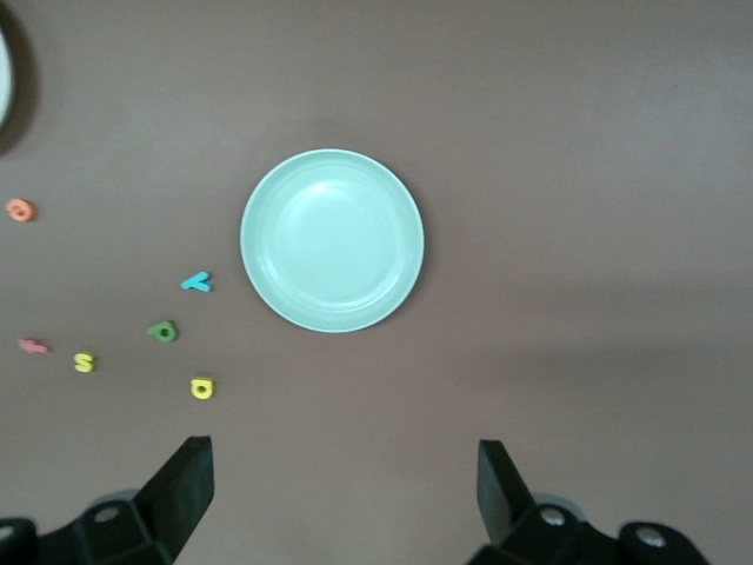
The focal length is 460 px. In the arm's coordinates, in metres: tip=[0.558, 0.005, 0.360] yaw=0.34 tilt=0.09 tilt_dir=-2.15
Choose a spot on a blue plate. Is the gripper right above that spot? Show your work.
Blue plate: pixel (333, 230)
Where the gripper would land: (388, 284)
Gap right in the picture ≈ -0.061 m
Gap up in the picture ≈ 0.062 m
Picture right, in the arm's axes = (cos(yaw), sin(yaw)) = (cos(0.34), sin(0.34)) = (0.943, 0.333)
Picture up, in the arm's axes = (-sin(yaw), cos(yaw)) = (-0.333, 0.943)
Move = gap right × picture right + gap up × picture up = -0.061 × (0.943, 0.333) + 0.062 × (-0.333, 0.943) = (-0.078, 0.038) m
Target = tip + move = (0.558, 0.005) + (-0.078, 0.038) = (0.480, 0.043) m
Length of the move = √((-0.078)² + 0.038²) = 0.087 m
Lined up (within 0.02 m)? 0.087 ≥ 0.02, so no
